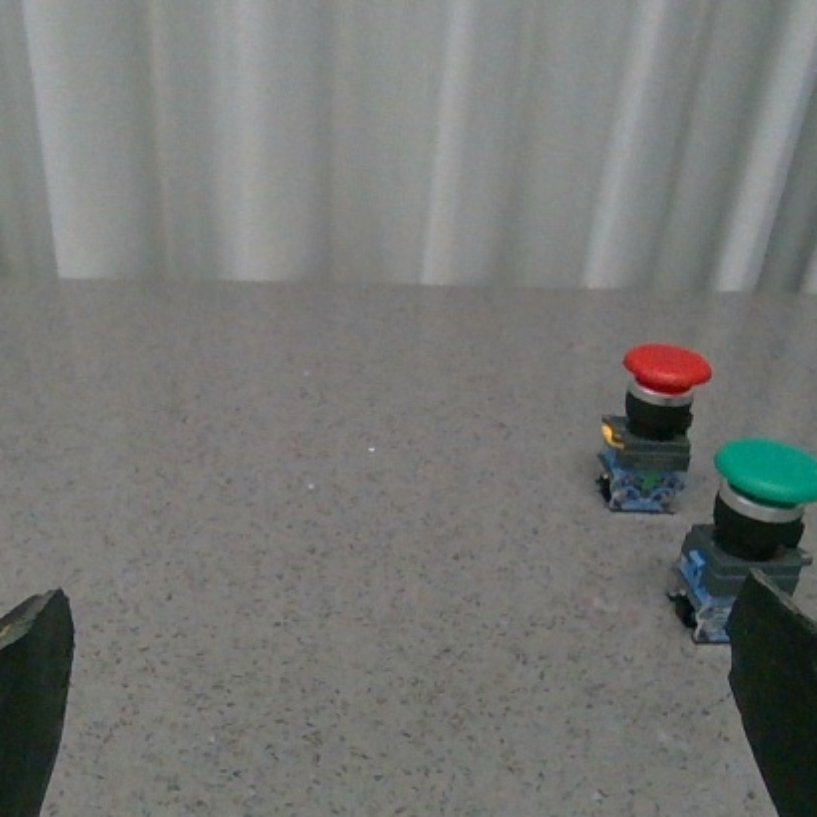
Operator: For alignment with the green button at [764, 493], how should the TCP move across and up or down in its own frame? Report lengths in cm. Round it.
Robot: right 15, down 9
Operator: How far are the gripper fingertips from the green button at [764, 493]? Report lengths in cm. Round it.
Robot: 23
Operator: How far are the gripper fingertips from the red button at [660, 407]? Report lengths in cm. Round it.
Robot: 30
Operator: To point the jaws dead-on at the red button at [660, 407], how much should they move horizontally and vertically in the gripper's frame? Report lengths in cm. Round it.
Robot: right 15, down 10
